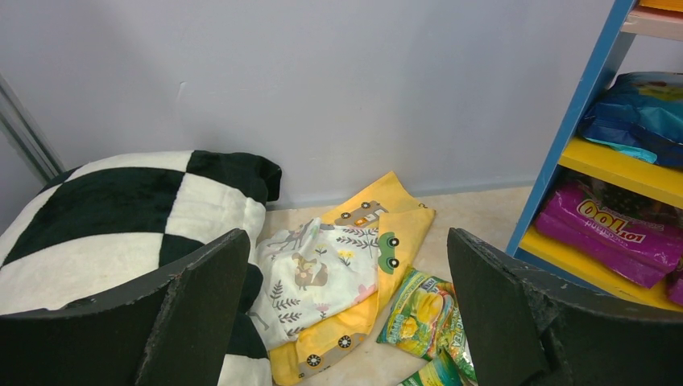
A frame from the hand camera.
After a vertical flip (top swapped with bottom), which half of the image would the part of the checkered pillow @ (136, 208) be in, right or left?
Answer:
left
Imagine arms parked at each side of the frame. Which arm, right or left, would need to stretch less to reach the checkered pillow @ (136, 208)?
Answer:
left
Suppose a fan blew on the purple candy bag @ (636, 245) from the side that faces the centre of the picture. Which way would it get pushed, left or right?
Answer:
right
